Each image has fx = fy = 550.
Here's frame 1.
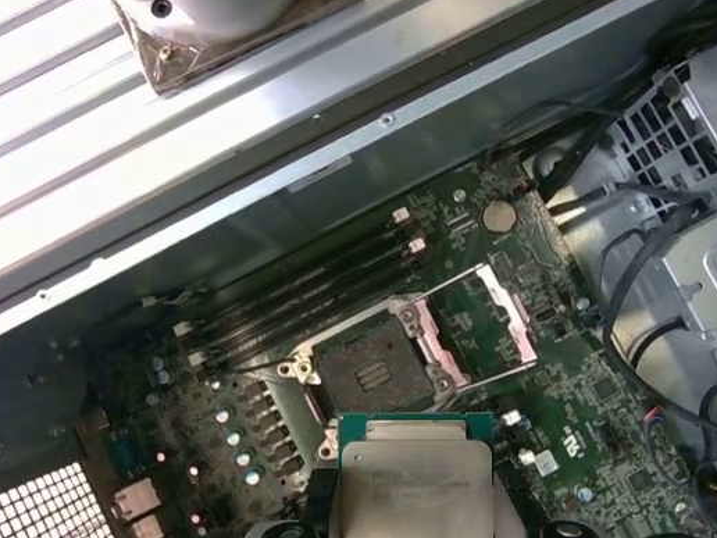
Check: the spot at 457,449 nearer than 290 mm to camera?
Yes.
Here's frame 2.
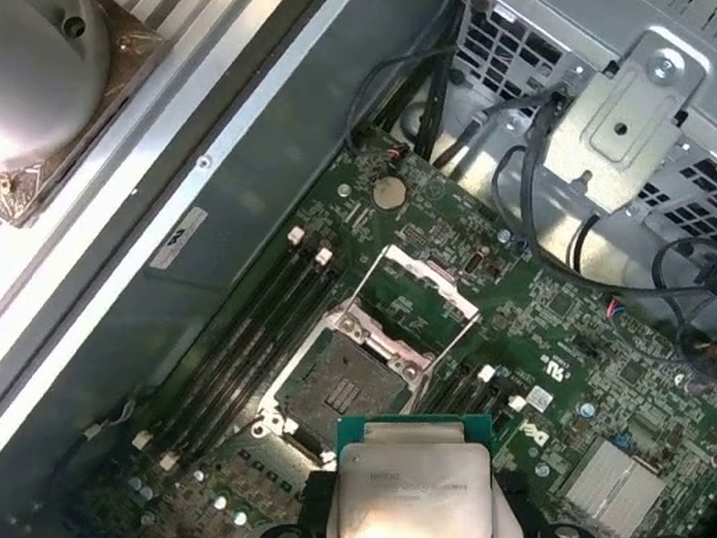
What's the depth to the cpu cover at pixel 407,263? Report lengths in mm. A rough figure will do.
325 mm.
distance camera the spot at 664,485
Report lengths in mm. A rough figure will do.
304 mm.
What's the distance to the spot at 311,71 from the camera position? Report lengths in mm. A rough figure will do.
215 mm.
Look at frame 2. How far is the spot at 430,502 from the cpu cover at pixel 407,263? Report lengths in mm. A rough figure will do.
187 mm.
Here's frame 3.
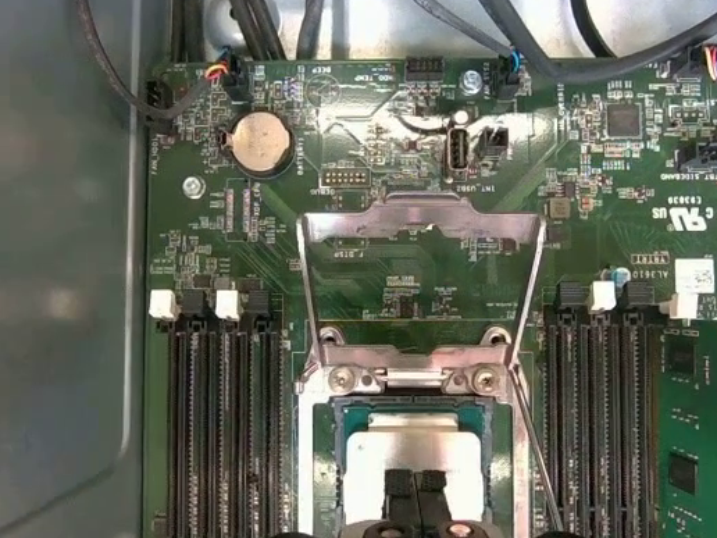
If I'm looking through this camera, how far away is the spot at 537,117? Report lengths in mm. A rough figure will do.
185 mm.
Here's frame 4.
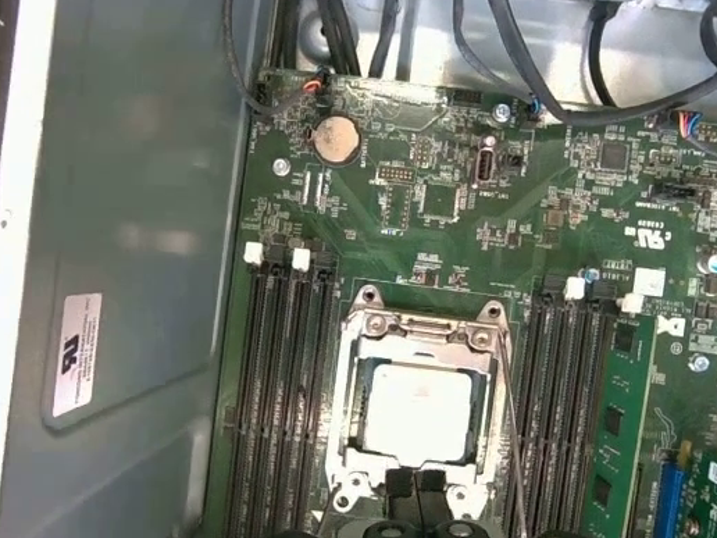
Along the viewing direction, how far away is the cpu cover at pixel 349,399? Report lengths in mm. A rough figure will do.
240 mm.
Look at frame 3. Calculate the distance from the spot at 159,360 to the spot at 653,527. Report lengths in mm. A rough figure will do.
169 mm.
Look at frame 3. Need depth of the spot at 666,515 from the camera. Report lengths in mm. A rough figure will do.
163 mm.
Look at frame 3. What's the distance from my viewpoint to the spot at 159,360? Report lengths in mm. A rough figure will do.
186 mm.
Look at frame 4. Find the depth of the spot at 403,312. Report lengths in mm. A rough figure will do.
242 mm.
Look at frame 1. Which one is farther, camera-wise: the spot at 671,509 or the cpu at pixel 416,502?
The spot at 671,509.
